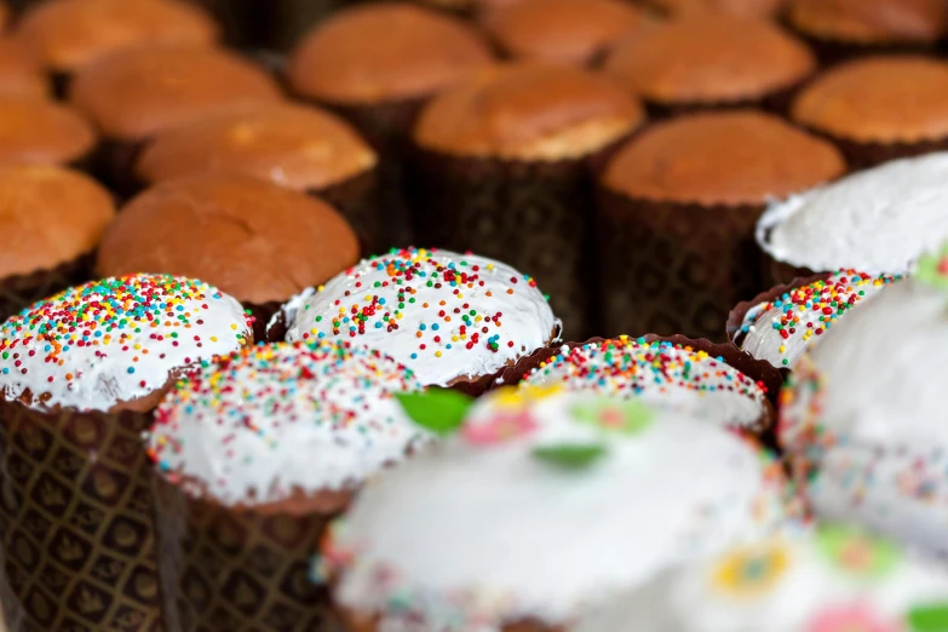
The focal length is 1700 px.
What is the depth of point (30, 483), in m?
0.466
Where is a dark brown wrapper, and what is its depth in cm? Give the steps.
Position in the image: (518, 220)
Endpoints: (414, 158), (596, 276)
Size in pixels = sqrt((596 - 414)^2 + (276 - 158)^2) = 217 px
Real size ≈ 8.4 cm
Distance = focal length * real size / size in pixels = 1700 * 8.4 / 217 = 65.8 cm
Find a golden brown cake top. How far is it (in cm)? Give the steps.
Position in the image: (230, 237)
Endpoints: (107, 230), (356, 245)
Size in pixels = sqrt((356 - 107)^2 + (245 - 230)^2) = 249 px
Real size ≈ 8.0 cm
Distance = focal length * real size / size in pixels = 1700 * 8.0 / 249 = 54.6 cm
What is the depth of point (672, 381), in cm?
42.8
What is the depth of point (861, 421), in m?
0.369
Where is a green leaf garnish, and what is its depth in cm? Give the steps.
Position in the image: (436, 409)
Endpoints: (395, 397), (466, 414)
Size in pixels = sqrt((466 - 395)^2 + (414 - 397)^2) = 73 px
Real size ≈ 1.7 cm
Distance = focal length * real size / size in pixels = 1700 * 1.7 / 73 = 39.6 cm
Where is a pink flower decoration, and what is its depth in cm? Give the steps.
Position in the image: (500, 429)
Endpoints: (463, 436), (534, 420)
Size in pixels = sqrt((534 - 463)^2 + (436 - 420)^2) = 73 px
Real size ≈ 1.6 cm
Distance = focal length * real size / size in pixels = 1700 * 1.6 / 73 = 37.3 cm
